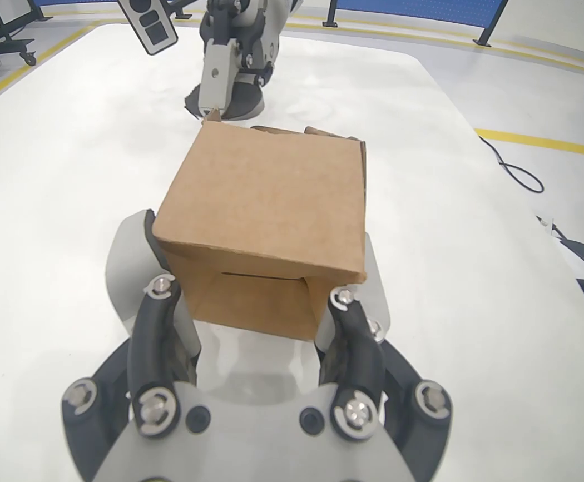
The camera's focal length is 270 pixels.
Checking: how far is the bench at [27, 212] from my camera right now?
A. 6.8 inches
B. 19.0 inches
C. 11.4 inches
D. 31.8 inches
A.
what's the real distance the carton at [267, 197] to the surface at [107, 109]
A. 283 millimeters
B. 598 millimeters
A.
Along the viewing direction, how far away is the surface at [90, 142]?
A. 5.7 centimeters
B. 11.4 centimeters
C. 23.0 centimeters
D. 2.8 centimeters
C.
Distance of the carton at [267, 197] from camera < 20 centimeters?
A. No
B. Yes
B.
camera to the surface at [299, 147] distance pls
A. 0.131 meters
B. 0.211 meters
A.
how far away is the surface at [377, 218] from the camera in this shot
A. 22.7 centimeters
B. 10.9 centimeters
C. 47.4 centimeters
A.
